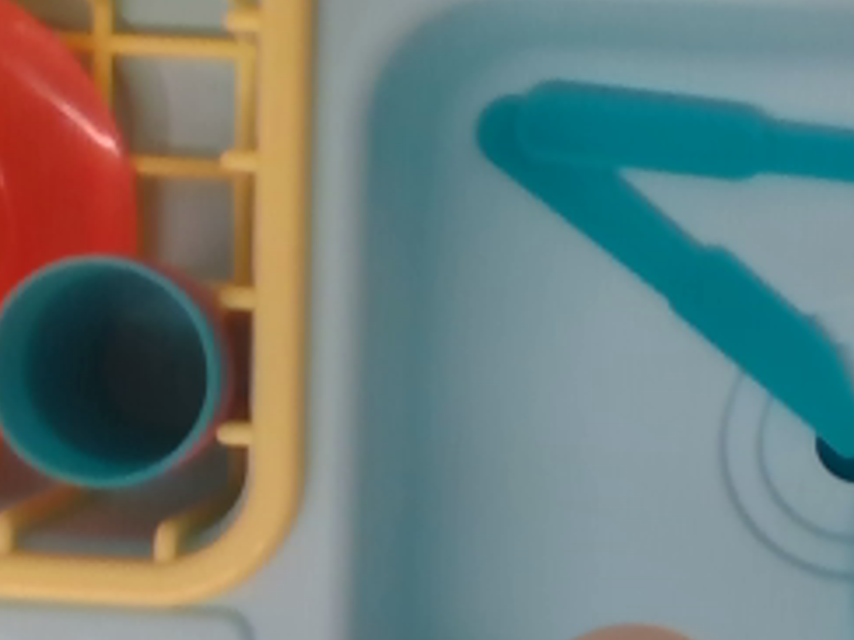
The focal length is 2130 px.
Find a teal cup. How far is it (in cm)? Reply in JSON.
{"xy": [106, 368], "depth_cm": 43.3}
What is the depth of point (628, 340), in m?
0.458
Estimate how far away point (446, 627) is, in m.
0.463
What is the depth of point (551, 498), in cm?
46.2
